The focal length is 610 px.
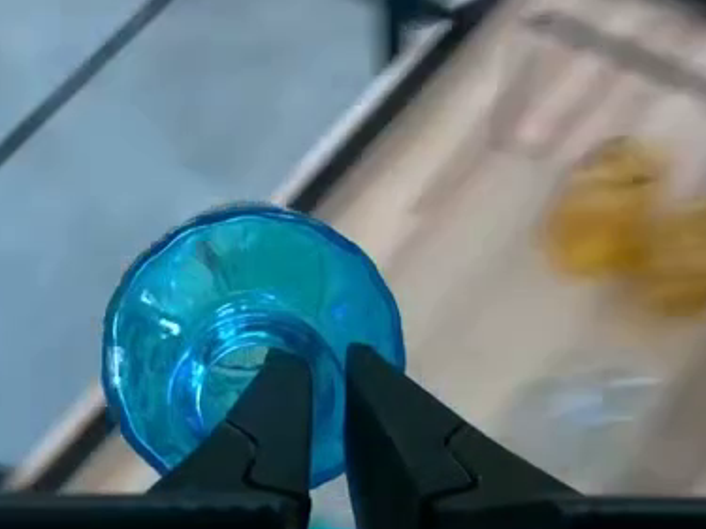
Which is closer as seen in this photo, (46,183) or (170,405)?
(170,405)

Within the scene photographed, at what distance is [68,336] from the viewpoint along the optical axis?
1.464 meters

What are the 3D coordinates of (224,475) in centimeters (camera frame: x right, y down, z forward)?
(-1.3, 2.1, 6.1)

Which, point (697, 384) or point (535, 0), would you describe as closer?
point (697, 384)

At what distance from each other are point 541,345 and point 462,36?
1.077 ft

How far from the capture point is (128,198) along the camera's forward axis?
161.9 cm

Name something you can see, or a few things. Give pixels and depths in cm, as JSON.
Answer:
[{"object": "blue vase", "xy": [251, 343], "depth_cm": 10.5}]

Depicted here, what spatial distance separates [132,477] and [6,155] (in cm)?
160.1

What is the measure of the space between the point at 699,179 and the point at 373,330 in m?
0.525

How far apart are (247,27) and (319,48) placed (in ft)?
0.831

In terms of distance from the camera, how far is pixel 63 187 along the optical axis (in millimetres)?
1658

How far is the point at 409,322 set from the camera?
47.7 centimetres

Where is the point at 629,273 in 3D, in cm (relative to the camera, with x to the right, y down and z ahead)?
(19.1, 0.7, 45.1)

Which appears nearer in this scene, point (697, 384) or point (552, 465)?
point (552, 465)

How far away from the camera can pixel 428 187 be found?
1.861ft

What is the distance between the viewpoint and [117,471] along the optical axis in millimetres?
484

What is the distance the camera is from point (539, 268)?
0.482 metres

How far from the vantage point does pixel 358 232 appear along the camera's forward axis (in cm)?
55.4
